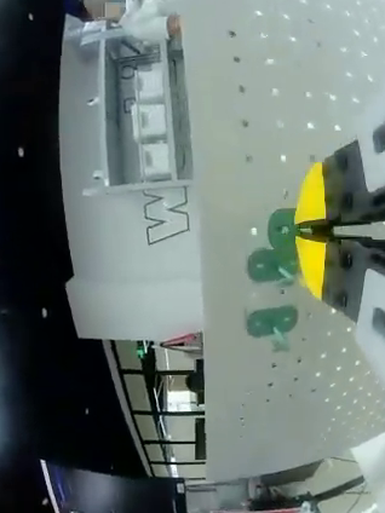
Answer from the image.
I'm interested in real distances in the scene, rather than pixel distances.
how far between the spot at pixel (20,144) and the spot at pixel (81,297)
1.81 m
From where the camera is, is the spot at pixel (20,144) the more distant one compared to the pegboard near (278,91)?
Yes
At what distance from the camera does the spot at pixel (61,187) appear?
2.61 m
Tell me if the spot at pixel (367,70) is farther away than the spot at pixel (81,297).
No
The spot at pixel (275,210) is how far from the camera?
0.18 m
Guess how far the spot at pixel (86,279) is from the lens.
2.85 m
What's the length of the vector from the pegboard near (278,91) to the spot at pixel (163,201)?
2.54 m
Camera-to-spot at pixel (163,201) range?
2.62 m
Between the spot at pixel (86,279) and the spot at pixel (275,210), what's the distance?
3.00 m
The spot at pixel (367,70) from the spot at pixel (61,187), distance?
3.04 m
